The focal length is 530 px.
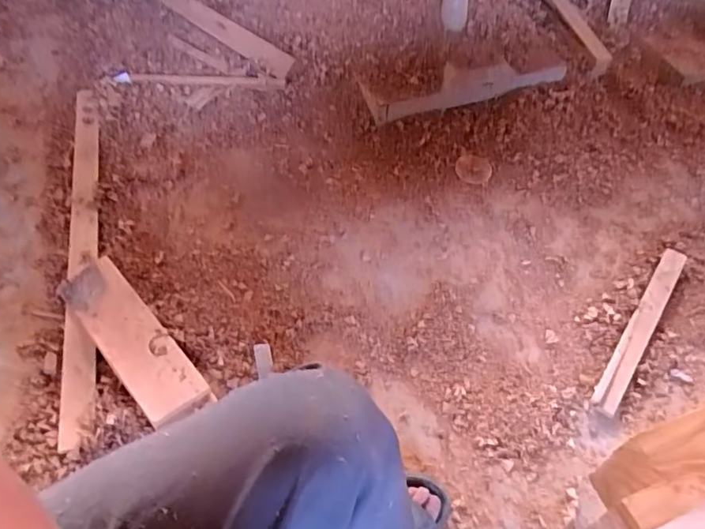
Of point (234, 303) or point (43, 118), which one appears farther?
point (43, 118)

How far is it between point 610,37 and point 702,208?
0.860 m

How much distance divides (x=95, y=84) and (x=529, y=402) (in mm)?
1404

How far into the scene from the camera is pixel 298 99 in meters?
1.511

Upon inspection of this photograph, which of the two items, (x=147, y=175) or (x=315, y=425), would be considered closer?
(x=315, y=425)

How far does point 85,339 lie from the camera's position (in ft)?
3.296

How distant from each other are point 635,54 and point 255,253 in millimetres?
1454

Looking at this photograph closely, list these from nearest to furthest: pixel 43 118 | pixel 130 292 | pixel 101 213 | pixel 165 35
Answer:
pixel 130 292, pixel 101 213, pixel 43 118, pixel 165 35

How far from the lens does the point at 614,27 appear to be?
1835mm

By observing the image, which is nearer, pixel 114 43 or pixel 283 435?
pixel 283 435

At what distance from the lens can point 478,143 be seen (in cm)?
145.9

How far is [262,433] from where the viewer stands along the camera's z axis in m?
0.374

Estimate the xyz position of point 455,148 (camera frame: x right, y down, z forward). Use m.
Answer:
(0.276, -0.308, 1.400)

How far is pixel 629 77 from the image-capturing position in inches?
64.71

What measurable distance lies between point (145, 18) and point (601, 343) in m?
1.659

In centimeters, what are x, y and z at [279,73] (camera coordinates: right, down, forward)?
(-20.4, -53.9, 150.5)

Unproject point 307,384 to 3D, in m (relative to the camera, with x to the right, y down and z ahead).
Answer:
(-0.034, 0.091, 0.401)

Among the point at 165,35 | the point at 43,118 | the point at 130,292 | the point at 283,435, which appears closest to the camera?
the point at 283,435

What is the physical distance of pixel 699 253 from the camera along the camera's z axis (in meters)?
1.191

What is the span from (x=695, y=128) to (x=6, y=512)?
1770 millimetres

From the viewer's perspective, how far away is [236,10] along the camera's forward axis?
174.2cm

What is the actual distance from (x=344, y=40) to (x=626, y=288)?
107.1 cm

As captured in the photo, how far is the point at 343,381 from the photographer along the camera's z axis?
416 millimetres
